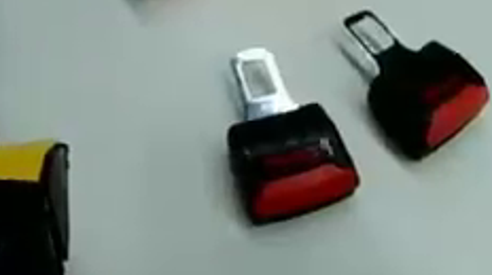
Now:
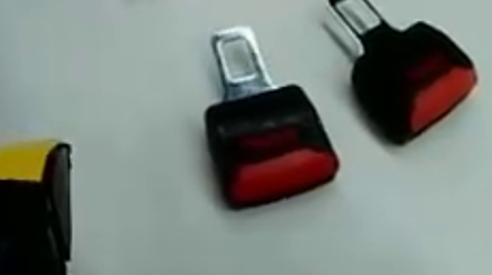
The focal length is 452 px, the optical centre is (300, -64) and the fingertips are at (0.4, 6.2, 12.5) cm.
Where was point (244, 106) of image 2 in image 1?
[266, 126]
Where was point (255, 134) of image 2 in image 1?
[278, 152]
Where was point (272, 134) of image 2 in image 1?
[295, 152]
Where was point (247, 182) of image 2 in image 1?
[269, 199]
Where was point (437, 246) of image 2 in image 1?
[452, 258]
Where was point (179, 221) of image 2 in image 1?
[202, 239]
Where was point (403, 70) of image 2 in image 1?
[419, 89]
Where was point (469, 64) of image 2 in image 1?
[481, 81]
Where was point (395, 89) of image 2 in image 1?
[411, 107]
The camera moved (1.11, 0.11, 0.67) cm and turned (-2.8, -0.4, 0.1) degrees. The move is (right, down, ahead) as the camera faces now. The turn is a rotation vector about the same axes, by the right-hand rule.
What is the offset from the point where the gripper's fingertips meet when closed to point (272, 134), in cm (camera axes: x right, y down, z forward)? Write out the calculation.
Same point in image 1: (295, 152)
Lens distortion: large, but it has little effect on this depth
Without the rotation = (295, 152) rotated by (2.8, 0.4, -0.1) degrees = (299, 125)
Shift in x = 299 - 272 = 27 px
Pixels from centre = 299 - 300 = -1 px
Depth = (focal length · move right - pixels from centre · move ahead) / shift = (452 · 1.11 - (-1) · 0.67) / 27 = (501.72 - (-0.67)) / 27 = 502.39 / 27 = 18.6 cm
Right of the camera ≈ -1.2 cm
Down from the camera ≈ 8.8 cm
Offset = (right, down, depth) - fingertips = (-1.2, 8.8, 18.6) - (0.4, 6.2, 12.5) = (-1.6, 2.6, 6.1) cm
If I closed now, would that point be between the fingertips? no
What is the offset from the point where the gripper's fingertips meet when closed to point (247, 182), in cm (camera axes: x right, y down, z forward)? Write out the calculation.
Same point in image 1: (269, 199)
Lens distortion: too large to triangulate
Depth ≈ 16.7 cm
Right of the camera ≈ -2.2 cm
Down from the camera ≈ 10.3 cm
Offset = (right, down, depth) - fingertips = (-2.2, 10.3, 16.7) - (0.4, 6.2, 12.5) = (-2.6, 4.1, 4.2) cm
If I closed now, would that point be between the fingertips? no
